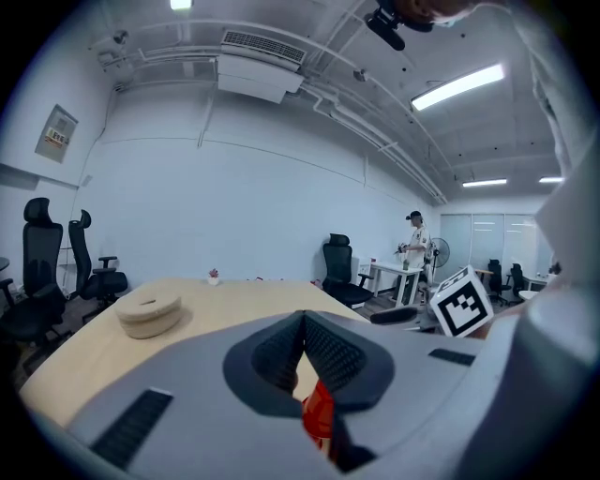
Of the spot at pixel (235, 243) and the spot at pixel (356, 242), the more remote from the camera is the spot at pixel (356, 242).
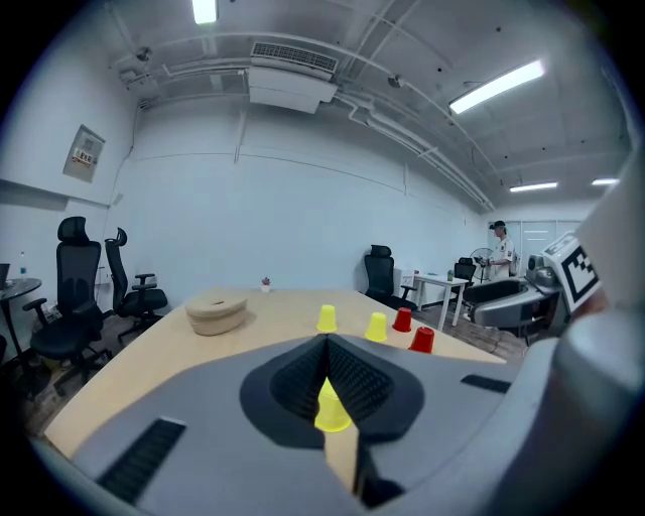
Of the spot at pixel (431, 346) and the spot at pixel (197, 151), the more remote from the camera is the spot at pixel (197, 151).
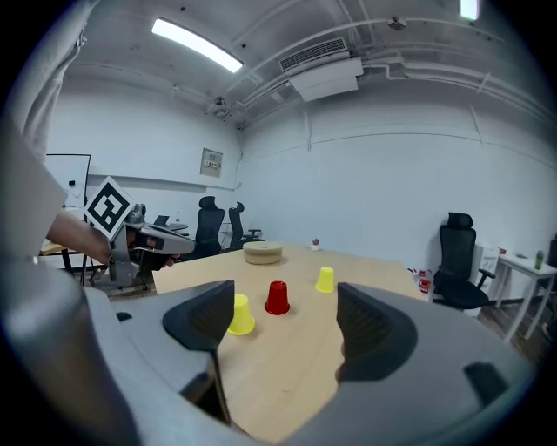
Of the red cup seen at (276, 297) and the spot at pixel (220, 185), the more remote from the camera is the spot at pixel (220, 185).
